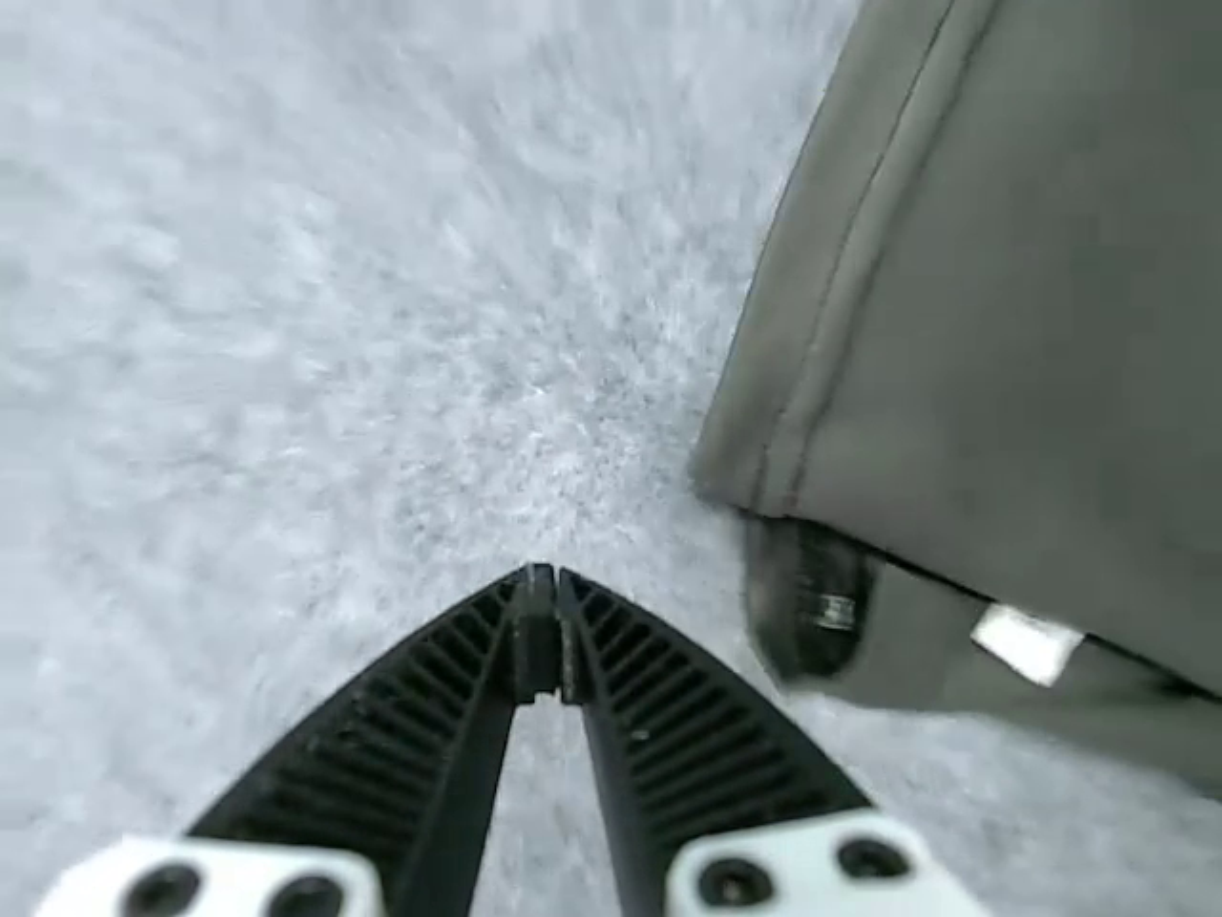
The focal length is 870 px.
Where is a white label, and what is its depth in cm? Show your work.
Location: (1030, 642)
Opposite edges: (980, 620), (1066, 662)
Apparent size = √((1066 − 980)² + (662 − 620)²) = 96 px
Actual size ≈ 2.0 cm
Depth = focal length × actual size ÷ apparent size = 870 × 2.0 ÷ 96 = 18.1 cm
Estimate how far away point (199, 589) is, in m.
0.173
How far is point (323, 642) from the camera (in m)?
0.176
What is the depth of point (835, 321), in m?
0.152
